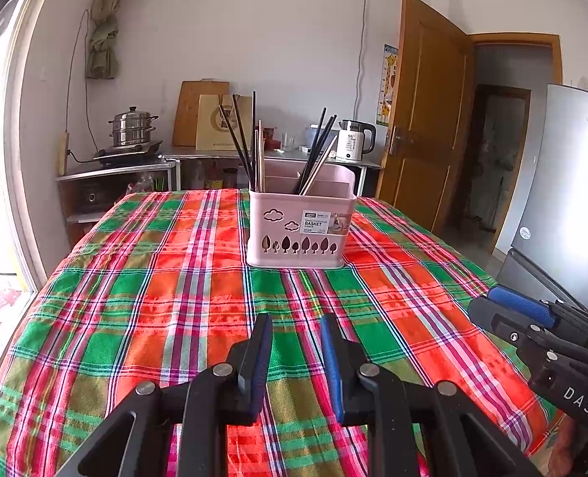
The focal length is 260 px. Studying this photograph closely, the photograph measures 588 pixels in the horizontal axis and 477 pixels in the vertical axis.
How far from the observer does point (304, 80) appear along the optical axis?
1499mm

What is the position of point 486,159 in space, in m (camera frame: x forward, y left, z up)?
(2.763, -2.695, 1.164)

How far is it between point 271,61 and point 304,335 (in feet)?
5.626

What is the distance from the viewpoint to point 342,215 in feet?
1.151

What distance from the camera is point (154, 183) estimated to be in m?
1.183

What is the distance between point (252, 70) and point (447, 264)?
5.261 ft

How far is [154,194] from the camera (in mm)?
604

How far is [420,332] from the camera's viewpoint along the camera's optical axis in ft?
0.885

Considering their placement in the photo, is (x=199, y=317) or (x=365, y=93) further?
(x=365, y=93)

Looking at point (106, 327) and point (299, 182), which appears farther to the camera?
point (299, 182)

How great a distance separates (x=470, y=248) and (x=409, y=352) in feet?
9.360

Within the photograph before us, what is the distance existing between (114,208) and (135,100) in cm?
128.0

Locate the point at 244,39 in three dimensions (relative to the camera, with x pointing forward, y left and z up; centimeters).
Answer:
(128.4, 32.6, 130.6)

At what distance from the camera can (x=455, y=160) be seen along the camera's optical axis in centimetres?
161.9

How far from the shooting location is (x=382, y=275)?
0.373 metres

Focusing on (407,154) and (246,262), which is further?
(407,154)

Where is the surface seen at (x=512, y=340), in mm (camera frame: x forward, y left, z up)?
(98, -124, -55)

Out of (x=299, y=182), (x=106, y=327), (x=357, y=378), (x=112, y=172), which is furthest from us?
(x=112, y=172)

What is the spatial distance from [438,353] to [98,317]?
397mm

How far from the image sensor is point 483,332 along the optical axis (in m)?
0.266

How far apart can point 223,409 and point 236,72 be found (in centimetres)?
177.2

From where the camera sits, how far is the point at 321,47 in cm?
140.2

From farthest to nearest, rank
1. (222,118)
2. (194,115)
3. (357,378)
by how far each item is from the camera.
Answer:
(194,115) > (222,118) > (357,378)
